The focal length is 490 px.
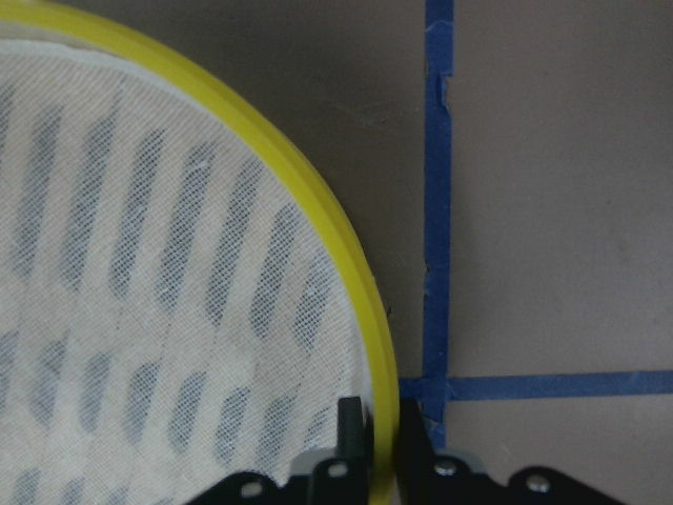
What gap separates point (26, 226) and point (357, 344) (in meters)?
0.11

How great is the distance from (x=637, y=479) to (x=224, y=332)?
0.18m

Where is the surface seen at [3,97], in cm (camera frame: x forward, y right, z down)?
(14.3, -9.9, -4.6)

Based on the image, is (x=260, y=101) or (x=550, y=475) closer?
(x=550, y=475)

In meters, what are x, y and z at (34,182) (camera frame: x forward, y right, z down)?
(0.151, -0.094, -0.022)

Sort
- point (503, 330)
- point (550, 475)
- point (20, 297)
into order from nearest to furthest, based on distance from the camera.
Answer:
point (550, 475), point (20, 297), point (503, 330)

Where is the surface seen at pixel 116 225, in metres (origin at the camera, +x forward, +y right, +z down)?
(0.155, -0.070, -0.009)

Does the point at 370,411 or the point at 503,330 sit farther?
the point at 503,330

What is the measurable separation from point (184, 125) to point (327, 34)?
0.06 m

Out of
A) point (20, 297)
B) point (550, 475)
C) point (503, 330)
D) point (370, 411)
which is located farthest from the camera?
point (503, 330)

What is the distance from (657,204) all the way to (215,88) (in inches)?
6.49

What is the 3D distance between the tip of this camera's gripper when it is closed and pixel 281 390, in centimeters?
3.3

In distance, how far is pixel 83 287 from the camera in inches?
6.25

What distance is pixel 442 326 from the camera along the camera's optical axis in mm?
189

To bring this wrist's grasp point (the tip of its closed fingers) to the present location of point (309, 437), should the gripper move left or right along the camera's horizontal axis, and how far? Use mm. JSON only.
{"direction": "left", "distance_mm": 21}

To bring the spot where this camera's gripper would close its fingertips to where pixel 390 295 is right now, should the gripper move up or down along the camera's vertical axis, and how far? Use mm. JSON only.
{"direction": "up", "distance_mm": 41}

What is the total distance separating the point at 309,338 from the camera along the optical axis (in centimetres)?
15.8

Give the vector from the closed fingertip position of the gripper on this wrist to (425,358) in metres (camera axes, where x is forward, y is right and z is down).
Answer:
(0.031, 0.022, -0.016)

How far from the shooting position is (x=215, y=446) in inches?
6.58

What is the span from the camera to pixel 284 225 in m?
0.15

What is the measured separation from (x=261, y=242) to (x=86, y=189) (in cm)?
5.6

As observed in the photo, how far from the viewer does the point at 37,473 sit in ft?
0.56

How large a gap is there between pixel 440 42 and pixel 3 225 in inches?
6.17

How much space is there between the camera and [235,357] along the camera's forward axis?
16.2 centimetres

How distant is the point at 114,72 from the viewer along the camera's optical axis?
137 millimetres

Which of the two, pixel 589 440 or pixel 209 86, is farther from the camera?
pixel 589 440

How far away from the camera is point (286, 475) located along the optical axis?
0.548 feet
